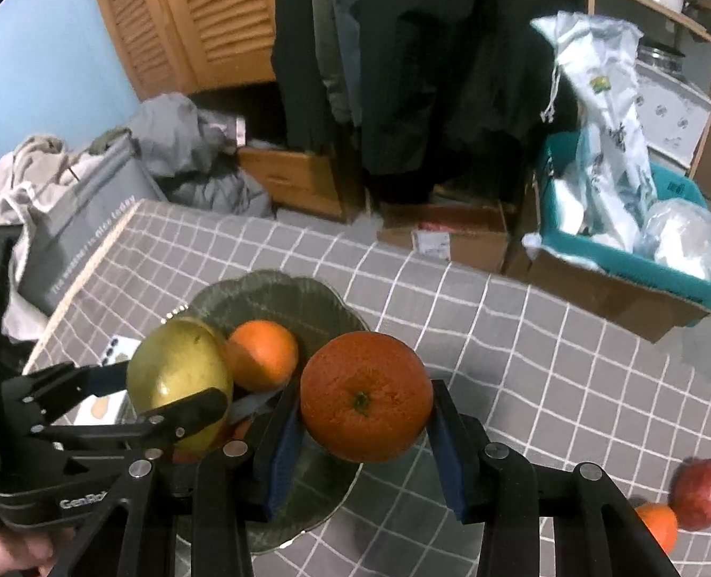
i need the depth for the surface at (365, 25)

33 centimetres.

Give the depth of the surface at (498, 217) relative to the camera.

63 centimetres.

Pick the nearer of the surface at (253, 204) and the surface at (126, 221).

The surface at (126, 221).

